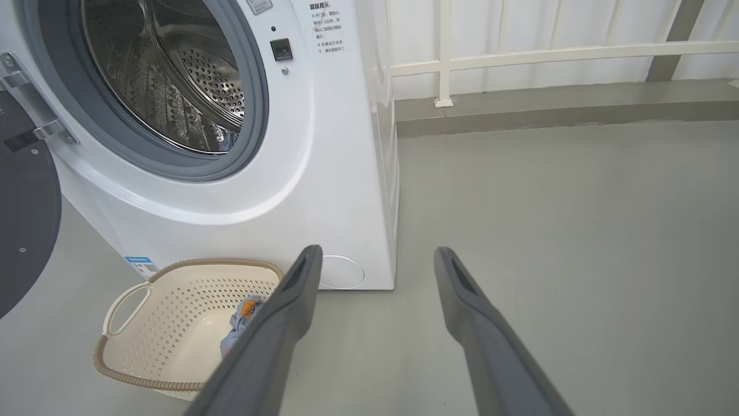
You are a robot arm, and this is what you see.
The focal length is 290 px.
1. How far is the surface at 400,180 from where the picture was taken?
A: 1769 millimetres
B: 3516 millimetres
C: 890 millimetres
D: 6986 millimetres
C
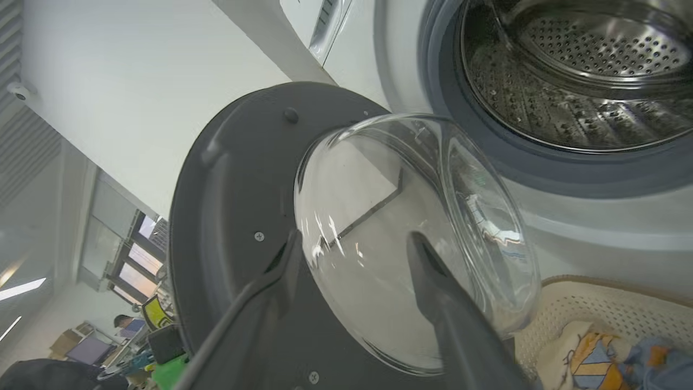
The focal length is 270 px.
2. How far is the surface at 354,23 from where the picture was taken?
A: 101 millimetres
B: 381 millimetres
C: 52 millimetres
D: 196 millimetres
B
